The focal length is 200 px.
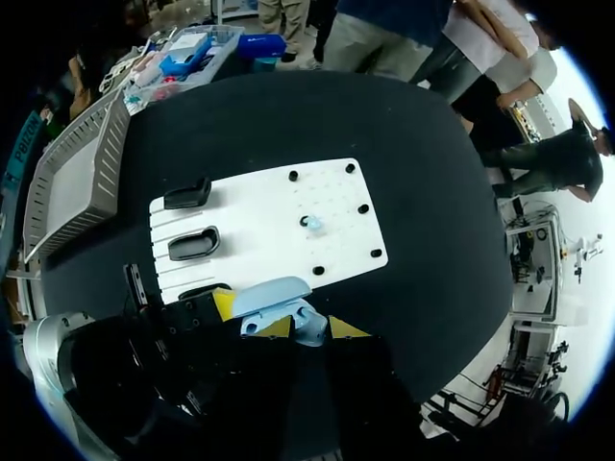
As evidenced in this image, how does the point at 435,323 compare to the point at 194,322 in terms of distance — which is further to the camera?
the point at 435,323

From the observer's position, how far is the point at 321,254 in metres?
0.245

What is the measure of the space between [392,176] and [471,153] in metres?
0.333

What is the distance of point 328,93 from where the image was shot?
299mm

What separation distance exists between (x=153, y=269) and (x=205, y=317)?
0.167 meters

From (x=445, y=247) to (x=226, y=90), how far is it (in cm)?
47.7

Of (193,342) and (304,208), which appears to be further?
(304,208)

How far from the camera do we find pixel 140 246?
0.665 ft

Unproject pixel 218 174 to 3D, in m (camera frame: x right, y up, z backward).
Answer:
(-0.124, 0.089, -0.240)

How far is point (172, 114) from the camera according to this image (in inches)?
9.28

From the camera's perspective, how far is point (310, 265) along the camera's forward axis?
0.240 meters

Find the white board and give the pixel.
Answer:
(260, 216)

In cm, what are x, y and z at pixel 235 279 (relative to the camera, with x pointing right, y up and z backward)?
(-8.7, -4.4, -22.0)

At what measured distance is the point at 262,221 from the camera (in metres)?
0.235

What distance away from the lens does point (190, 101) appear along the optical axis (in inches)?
9.67

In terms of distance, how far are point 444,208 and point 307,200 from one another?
25.8cm

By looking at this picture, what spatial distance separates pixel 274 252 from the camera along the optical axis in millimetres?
233

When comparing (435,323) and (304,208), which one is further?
(435,323)
